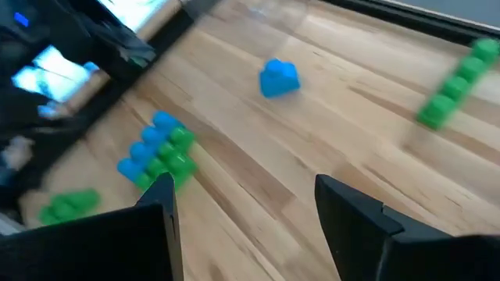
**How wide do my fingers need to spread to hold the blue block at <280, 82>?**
6.0 centimeters or so.

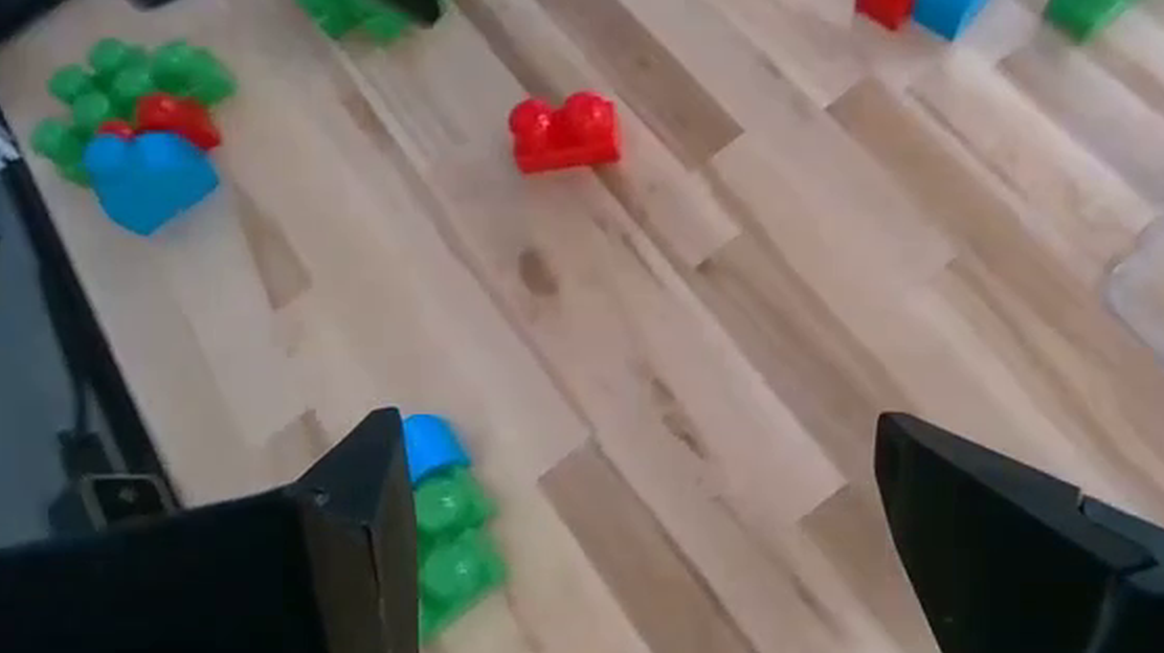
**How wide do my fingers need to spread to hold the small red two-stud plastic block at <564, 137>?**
3.4 centimeters or so.

